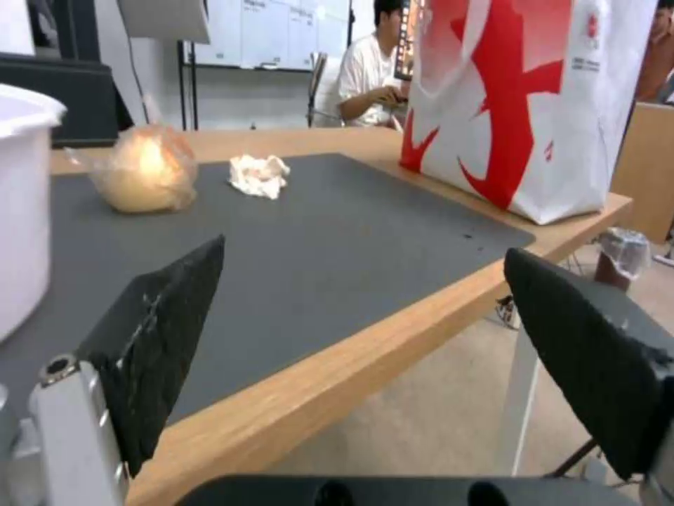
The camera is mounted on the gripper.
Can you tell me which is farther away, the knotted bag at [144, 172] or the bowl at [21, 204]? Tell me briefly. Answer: The knotted bag, I'd say.
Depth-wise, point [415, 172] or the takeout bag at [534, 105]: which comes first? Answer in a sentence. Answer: The takeout bag at [534, 105] is in front.
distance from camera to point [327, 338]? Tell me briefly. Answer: 221 mm or so.
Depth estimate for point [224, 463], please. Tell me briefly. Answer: Approximately 155 mm.
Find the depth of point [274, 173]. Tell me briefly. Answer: Estimated at 453 mm.
